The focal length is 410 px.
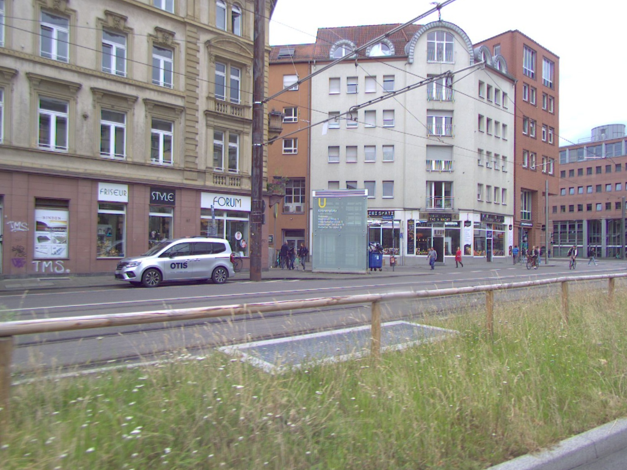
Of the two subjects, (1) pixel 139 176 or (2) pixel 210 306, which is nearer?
(2) pixel 210 306

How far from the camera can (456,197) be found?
119 feet

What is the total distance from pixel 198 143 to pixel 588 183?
79.2 metres

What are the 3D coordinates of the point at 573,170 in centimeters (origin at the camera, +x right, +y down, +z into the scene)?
(4793, -1151, 7938)

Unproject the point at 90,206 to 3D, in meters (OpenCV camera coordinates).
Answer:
(-9.58, -1.18, 17.23)

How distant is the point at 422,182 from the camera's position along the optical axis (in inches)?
1407

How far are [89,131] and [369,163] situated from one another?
23759 millimetres

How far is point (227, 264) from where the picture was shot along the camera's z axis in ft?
54.3

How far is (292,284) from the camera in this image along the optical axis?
14.7 m

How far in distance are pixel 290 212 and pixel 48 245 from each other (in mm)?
22316

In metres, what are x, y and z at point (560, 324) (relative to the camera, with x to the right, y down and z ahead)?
(3.61, 1.26, 6.27)

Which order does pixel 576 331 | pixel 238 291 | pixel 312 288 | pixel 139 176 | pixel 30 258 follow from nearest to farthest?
pixel 576 331 < pixel 238 291 < pixel 312 288 < pixel 30 258 < pixel 139 176

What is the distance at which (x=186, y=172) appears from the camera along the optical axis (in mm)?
20020

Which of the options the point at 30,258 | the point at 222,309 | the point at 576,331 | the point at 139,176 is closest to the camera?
the point at 576,331

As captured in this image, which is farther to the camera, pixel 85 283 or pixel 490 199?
pixel 490 199

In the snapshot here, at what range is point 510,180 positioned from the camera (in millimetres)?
41309

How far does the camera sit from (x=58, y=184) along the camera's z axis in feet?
54.0

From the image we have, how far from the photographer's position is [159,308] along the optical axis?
8713 mm

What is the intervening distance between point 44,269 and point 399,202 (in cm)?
2709

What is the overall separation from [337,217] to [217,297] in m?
13.1

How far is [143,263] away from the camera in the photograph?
1417 centimetres

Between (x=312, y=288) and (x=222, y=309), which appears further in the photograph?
(x=312, y=288)

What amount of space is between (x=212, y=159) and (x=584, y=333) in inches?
727
